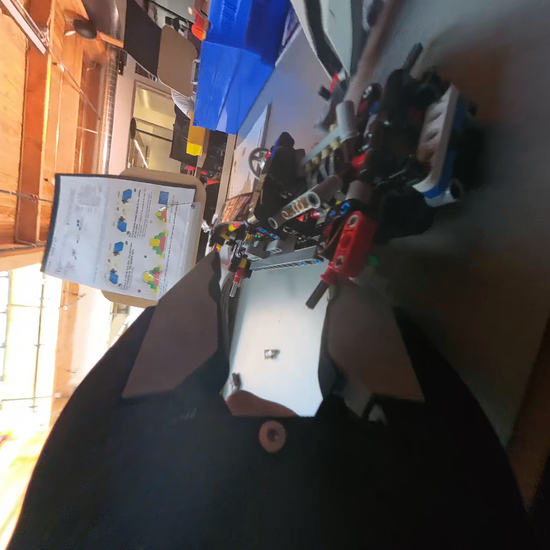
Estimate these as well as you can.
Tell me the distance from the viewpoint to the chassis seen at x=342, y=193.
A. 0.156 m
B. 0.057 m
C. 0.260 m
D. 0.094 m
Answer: D
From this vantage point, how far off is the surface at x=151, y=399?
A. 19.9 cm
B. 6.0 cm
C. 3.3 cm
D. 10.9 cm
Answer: B
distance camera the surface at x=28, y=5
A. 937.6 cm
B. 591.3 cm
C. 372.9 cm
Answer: C
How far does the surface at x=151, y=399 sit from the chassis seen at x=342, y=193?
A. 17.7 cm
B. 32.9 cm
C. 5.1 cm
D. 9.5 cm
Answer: D
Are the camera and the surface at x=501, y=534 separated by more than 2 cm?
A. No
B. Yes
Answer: B
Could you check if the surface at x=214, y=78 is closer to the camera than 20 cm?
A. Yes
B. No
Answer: B
